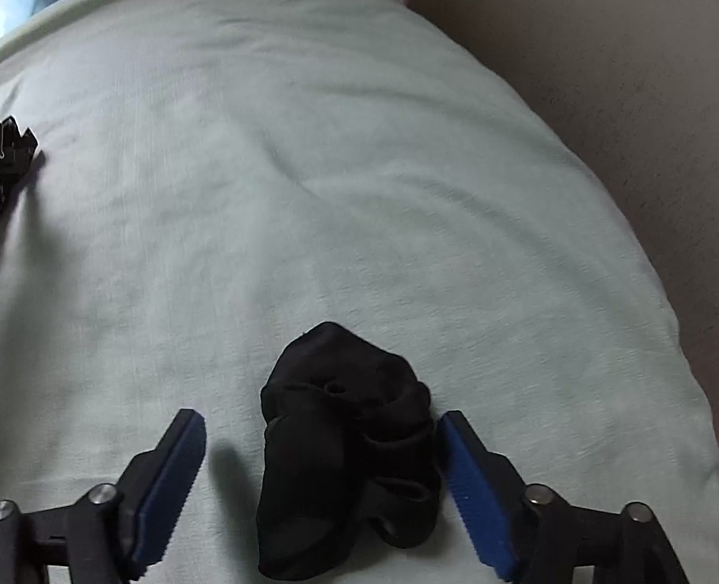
Relative to the camera, the point at 72,40 sits at a depth of 0.253 metres.
Relative to the camera, the point at 241,59 sits at a depth of 0.218 metres.
Out of the point at 518,442 and the point at 60,528, closest to the camera is the point at 60,528.
The point at 43,346 appears at a camera distance of 0.118 metres.
Seen from the camera, the point at 110,359 lies at a depth of 0.120 metres.
The point at 469,437 appears at a camera distance of 0.095 metres.
